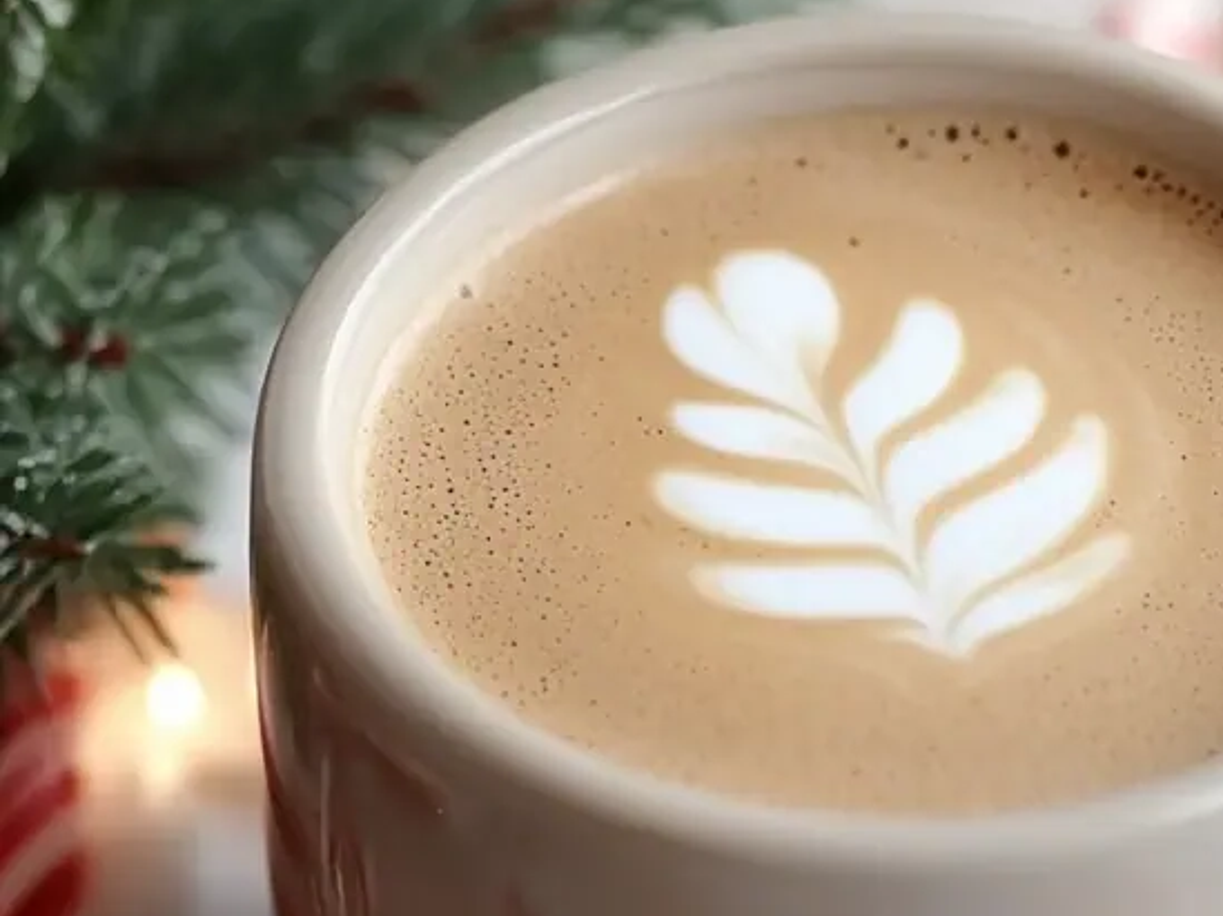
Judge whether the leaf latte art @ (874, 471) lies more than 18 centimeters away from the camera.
Yes.
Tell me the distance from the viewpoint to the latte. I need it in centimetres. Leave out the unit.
39.3
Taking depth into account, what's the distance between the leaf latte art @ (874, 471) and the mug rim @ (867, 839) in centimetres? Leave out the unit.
4.5
